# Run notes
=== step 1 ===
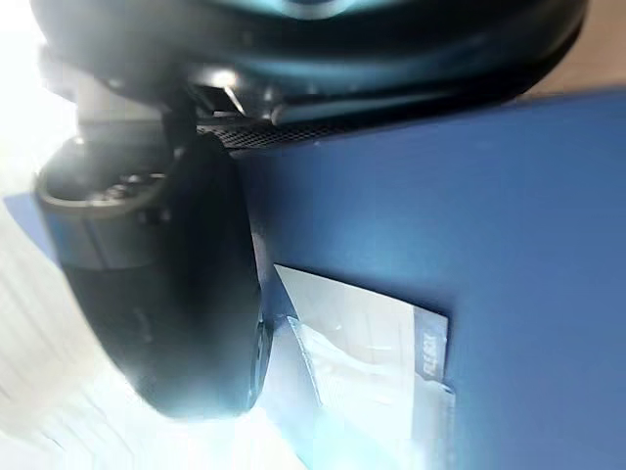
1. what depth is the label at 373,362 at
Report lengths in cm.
10.1
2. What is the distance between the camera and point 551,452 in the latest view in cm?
7.6
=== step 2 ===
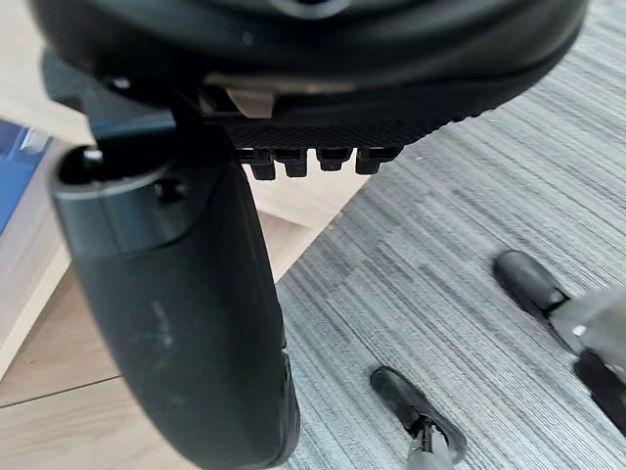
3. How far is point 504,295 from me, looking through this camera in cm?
53.4
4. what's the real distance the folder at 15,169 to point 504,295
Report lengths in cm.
73.5
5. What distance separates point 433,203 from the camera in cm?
60.5
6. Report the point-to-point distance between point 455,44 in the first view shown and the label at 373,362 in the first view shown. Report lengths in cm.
9.2
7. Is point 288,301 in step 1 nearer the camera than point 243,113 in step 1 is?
No.
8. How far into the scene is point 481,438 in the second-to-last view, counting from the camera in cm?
9.2
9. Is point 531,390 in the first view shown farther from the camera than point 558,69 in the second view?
No.
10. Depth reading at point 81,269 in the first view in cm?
5.0
